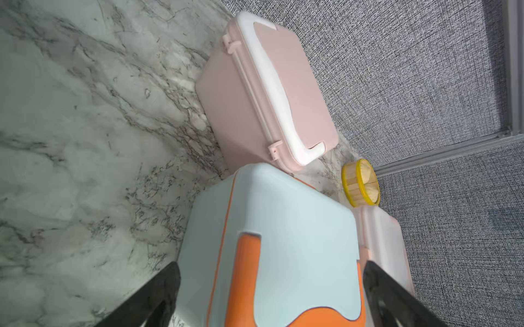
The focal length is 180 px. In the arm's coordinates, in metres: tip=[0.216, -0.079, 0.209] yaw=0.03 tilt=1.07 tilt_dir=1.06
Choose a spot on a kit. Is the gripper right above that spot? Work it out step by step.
Kit: at (283, 226)
Where the gripper would land: (159, 256)
Error right in the picture: about 0.062 m
Error up in the picture: about 0.027 m
Picture right, in the arm's axes = (cos(yaw), sin(yaw)) = (cos(0.03), sin(0.03)) = (1.000, 0.030)
Picture up, in the arm's axes = (-sin(yaw), cos(yaw)) = (-0.030, 1.000)
Move = error right * picture right + error up * picture up = 0.062 * (1.000, 0.030) + 0.027 * (-0.030, 1.000) = (0.061, 0.029) m
Target = tip + move = (0.216, -0.079) + (0.061, 0.029) = (0.277, -0.050) m
Length of the move = sqrt(0.061^2 + 0.029^2) = 0.068 m
Lined up (within 0.02 m)? 0.068 >= 0.02, so no
